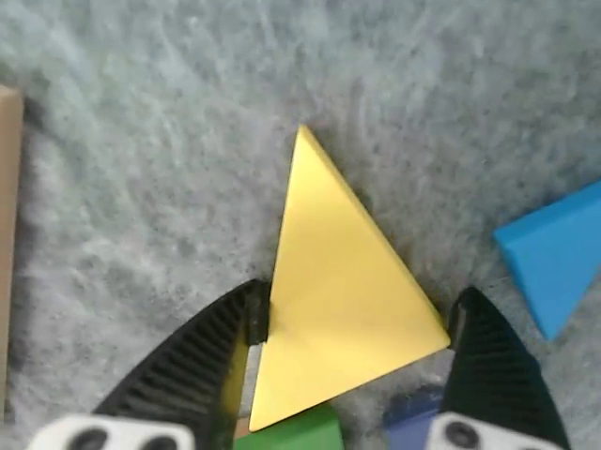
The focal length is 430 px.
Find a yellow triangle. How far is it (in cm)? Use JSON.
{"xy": [353, 318], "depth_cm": 11.1}
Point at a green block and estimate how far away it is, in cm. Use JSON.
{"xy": [314, 430], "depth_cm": 12.8}
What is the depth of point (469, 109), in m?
0.091
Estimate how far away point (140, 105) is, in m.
0.094
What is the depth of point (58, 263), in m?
0.114
